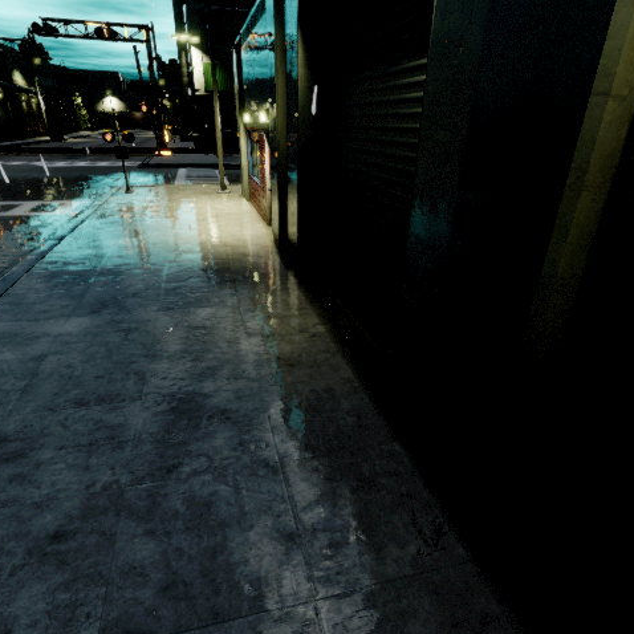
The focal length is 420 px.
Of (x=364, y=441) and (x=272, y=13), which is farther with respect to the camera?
(x=272, y=13)

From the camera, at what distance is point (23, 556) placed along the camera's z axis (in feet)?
9.00

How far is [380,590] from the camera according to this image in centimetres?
256

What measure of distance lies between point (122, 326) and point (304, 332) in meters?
2.59

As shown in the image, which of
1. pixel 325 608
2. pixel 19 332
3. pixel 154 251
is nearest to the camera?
pixel 325 608

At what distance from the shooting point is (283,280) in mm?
8086

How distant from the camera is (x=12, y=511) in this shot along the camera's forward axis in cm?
308

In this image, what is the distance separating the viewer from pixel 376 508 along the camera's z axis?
3161mm

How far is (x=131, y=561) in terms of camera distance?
2719 mm

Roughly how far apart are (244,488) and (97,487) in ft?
3.85

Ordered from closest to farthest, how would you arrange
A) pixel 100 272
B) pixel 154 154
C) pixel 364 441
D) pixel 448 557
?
pixel 448 557 < pixel 364 441 < pixel 100 272 < pixel 154 154

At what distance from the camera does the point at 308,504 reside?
3185mm

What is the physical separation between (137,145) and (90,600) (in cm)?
6416

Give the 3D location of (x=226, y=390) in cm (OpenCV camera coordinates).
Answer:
(-100, 82, 463)

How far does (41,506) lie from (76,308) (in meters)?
4.19

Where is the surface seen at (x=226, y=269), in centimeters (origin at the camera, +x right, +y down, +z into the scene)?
(-182, -91, 862)

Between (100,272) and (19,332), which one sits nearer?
(19,332)

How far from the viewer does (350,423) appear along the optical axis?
13.5 feet

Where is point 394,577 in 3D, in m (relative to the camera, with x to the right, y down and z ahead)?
(0.51, 1.71, 2.64)

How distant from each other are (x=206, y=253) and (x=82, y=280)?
2.64 m

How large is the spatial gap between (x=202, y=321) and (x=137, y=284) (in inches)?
86.1

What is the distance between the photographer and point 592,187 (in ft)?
6.56
